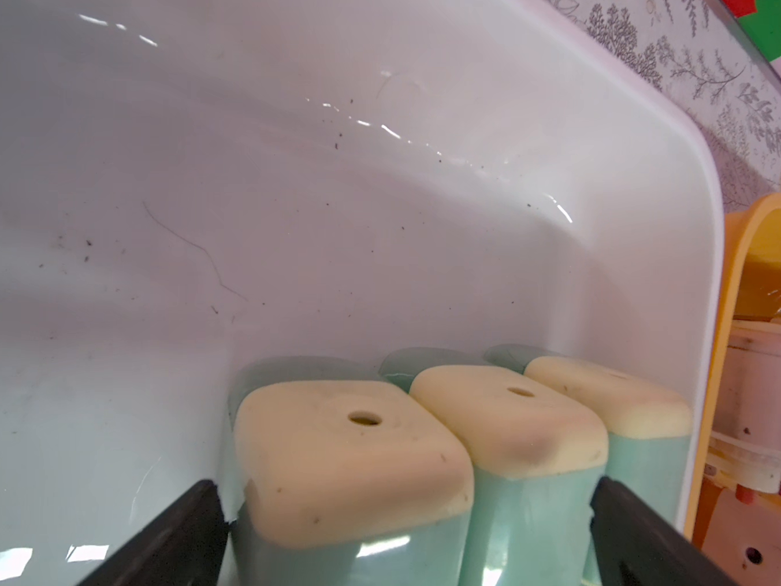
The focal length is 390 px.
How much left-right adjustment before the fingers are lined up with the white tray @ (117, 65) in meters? Estimate: 0.091 meters to the left.
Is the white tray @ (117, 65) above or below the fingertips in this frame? In the frame, the white tray @ (117, 65) is above the fingertips.
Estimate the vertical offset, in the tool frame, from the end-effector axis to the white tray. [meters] Looks like 0.088 meters up.
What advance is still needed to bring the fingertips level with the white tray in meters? Around 0.071 meters forward.
